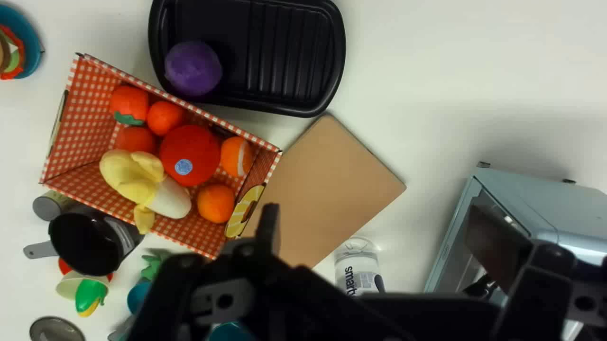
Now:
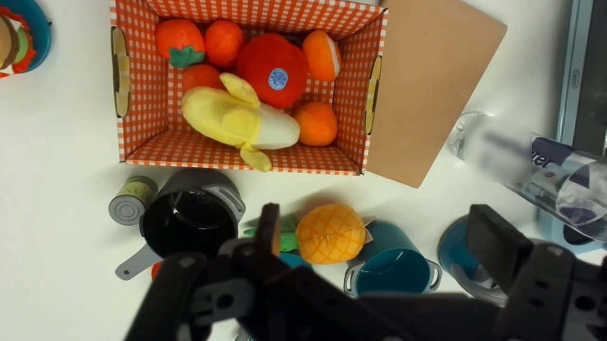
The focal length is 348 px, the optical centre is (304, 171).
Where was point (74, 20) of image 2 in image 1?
[62, 55]
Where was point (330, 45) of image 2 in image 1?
[240, 154]
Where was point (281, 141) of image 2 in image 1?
[169, 214]
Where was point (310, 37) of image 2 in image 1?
[228, 141]
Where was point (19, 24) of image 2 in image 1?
[15, 48]
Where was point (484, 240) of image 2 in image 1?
on the gripper
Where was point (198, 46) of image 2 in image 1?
[138, 116]
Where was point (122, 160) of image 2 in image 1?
[41, 182]
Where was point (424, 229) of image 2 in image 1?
hidden
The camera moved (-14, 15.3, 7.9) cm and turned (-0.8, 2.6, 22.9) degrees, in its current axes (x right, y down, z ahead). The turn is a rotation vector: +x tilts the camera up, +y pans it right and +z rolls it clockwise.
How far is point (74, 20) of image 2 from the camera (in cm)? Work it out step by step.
In image 1: (62, 55)
Lens distortion: small
Without the rotation = (62, 55) rotated by (0.8, -2.6, -22.9) degrees = (9, 156)
Shift in y = 156 - 20 = 136 px
Pixels from centre = 156 - 171 = -15 px
Depth = (focal length * move down - pixels from centre * move ahead) / shift = (348 * 15.3 - (-15) * 7.9) / 136 = (5324.4 - (-118.5)) / 136 = 5442.9 / 136 = 40.0 cm
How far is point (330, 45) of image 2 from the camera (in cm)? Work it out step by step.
In image 1: (240, 154)
Lens distortion: small
Without the rotation = (240, 154) rotated by (0.8, -2.6, -22.9) degrees = (221, 179)
Shift in y = 179 - 45 = 134 px
Pixels from centre = 179 - 171 = 8 px
Depth = (focal length * move down - pixels from centre * move ahead) / shift = (348 * 15.3 - 8 * 7.9) / 134 = (5324.4 - 63.2) / 134 = 5261.2 / 134 = 39.3 cm
